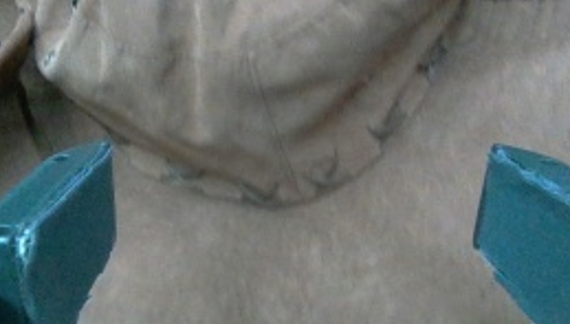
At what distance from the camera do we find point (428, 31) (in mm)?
206

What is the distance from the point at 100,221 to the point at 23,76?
16.9 centimetres

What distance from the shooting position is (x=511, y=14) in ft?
0.659

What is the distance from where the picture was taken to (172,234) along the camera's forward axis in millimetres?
201

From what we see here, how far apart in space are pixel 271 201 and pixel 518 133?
4.13 inches

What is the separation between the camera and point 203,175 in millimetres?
223

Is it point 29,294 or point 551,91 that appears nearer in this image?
point 29,294

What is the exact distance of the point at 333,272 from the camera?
191 millimetres

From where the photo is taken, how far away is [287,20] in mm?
183

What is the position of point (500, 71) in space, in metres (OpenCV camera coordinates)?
(0.088, -0.037, 0.203)

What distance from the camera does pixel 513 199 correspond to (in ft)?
0.296

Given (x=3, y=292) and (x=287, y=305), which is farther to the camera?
(x=287, y=305)

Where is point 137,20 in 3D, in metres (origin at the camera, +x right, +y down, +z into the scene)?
(-0.059, -0.056, 0.184)

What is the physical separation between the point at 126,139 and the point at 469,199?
155mm

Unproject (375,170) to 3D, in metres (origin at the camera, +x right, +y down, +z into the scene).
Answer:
(0.040, 0.004, 0.219)

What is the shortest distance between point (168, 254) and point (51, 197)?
0.411 ft

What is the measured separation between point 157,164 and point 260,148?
5.6 centimetres

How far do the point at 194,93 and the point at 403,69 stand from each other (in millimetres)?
90

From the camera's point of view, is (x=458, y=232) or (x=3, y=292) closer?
(x=3, y=292)

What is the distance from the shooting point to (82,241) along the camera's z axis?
0.261 feet

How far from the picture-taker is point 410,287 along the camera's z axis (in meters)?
0.180
